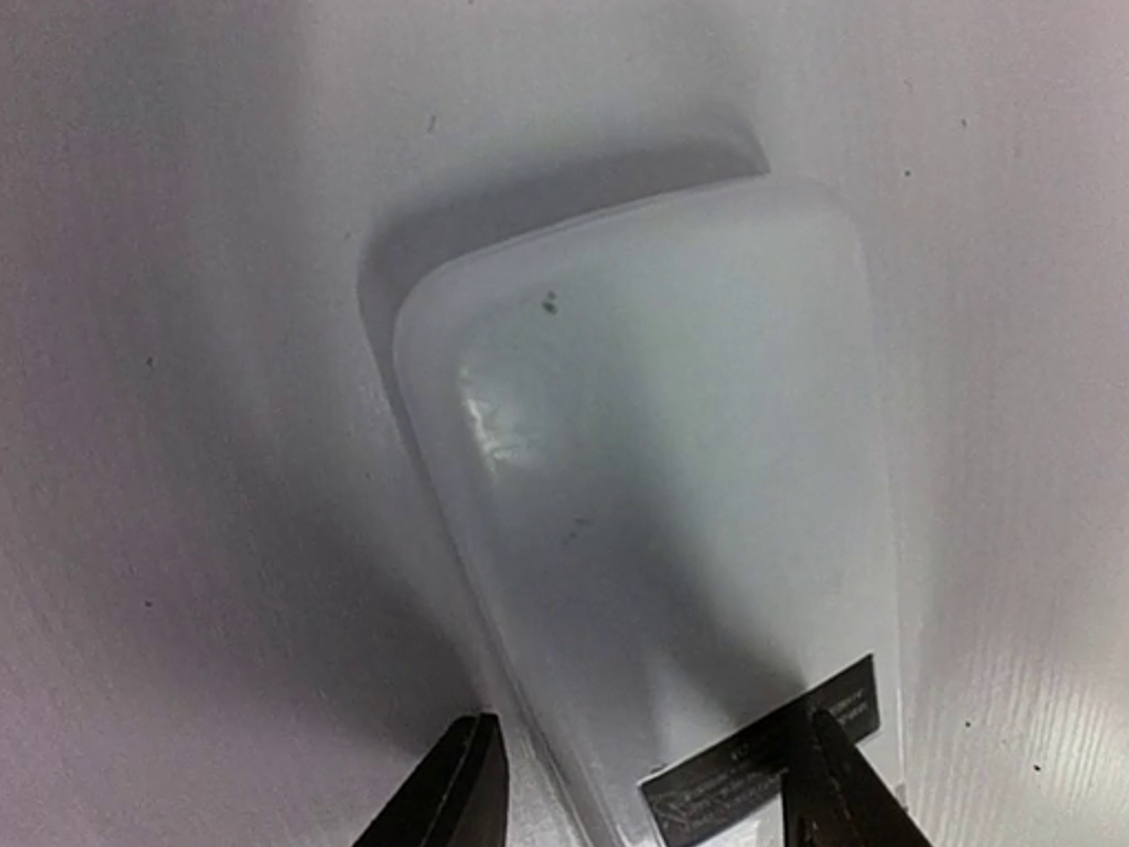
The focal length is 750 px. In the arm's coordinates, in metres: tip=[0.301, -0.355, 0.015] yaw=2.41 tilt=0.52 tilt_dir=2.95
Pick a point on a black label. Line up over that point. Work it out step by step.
Black label: pixel (713, 788)
Going straight down, the gripper lands at: (638, 754)
Error right in the image ≈ 0.008 m
Error up in the image ≈ -0.003 m
Image right, in the arm's axes = (cos(yaw), sin(yaw)) = (cos(2.41), sin(2.41)) = (-0.744, 0.668)
Image up, in the arm's axes = (-sin(yaw), cos(yaw)) = (-0.668, -0.744)
Move = error right × image right + error up × image up = 0.008 × (-0.744, 0.668) + (-0.003) × (-0.668, -0.744) = (-0.004, 0.008) m
Target = tip + move = (0.301, -0.355) + (-0.004, 0.008) = (0.297, -0.347) m
Distance to move = √((-0.004)² + 0.008²) = 0.009 m
Lined up already (within 0.02 m)? 0.009 < 0.02, so yes
